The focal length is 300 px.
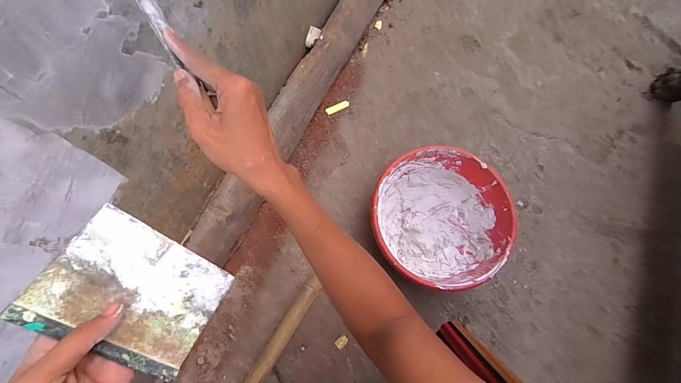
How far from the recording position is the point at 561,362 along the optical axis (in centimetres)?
57.1

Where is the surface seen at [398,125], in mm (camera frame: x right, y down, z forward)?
(132, -152, 690)

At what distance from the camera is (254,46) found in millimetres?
487

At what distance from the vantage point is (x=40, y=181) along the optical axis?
27.4 centimetres

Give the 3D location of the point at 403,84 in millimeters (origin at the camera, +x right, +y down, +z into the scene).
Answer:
(150, -256, 725)

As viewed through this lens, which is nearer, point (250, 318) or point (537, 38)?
point (250, 318)

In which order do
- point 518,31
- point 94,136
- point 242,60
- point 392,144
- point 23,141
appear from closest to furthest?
point 23,141 → point 94,136 → point 242,60 → point 392,144 → point 518,31

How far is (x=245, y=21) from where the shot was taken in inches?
17.24

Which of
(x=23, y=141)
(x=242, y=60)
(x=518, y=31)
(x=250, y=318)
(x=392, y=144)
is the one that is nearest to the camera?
(x=23, y=141)

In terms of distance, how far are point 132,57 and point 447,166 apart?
536 mm

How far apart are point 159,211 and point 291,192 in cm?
28.8

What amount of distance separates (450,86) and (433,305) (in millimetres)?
501

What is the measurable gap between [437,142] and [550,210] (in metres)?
0.27

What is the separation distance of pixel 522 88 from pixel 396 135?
1.088 ft

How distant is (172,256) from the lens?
0.822ft

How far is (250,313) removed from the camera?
22.31 inches

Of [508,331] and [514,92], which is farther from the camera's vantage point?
[514,92]

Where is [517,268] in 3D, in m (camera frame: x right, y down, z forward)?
(0.354, 0.155, 0.608)

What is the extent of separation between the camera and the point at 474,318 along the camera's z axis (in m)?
0.59

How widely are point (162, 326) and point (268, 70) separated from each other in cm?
46.0

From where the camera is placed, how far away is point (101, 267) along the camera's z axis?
0.730ft

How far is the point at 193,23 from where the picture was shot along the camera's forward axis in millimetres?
355

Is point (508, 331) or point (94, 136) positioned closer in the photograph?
point (94, 136)
